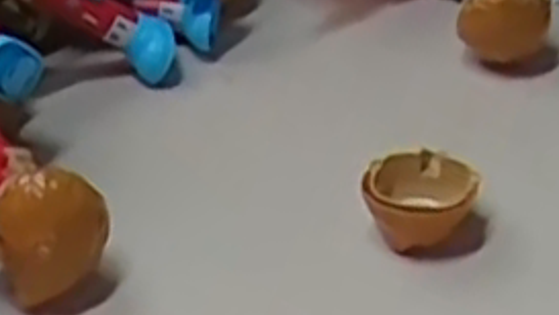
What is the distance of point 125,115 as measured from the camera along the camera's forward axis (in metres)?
0.566

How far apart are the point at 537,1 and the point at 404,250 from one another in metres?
0.161

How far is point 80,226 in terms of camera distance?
17.82 inches

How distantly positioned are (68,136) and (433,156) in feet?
0.541

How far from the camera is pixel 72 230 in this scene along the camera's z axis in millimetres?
450

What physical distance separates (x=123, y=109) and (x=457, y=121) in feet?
0.499

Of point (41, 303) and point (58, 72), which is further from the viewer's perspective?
point (58, 72)

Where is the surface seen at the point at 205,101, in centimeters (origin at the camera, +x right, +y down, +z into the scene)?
(-3.4, -2.6, 56.9)

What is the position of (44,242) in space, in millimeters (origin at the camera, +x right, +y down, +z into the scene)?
(-83, 30, 445)

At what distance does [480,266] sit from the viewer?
1.607ft

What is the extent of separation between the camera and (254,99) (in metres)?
0.567

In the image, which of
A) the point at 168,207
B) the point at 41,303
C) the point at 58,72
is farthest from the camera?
the point at 58,72

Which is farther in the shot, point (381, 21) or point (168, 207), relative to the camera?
point (381, 21)

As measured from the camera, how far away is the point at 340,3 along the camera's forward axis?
2.133 feet

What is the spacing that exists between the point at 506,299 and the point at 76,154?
0.635 ft

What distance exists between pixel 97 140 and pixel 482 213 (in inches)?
6.85

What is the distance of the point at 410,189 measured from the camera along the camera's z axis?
501 millimetres

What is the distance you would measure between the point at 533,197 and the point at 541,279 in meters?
0.034

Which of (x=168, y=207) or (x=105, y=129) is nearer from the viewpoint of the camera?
(x=168, y=207)

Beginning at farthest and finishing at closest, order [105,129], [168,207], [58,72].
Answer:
1. [58,72]
2. [105,129]
3. [168,207]

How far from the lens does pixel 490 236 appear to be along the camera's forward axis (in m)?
0.489

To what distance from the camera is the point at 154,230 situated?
492mm

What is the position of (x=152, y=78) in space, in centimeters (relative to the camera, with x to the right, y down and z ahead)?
(-6.0, -3.8, 59.3)
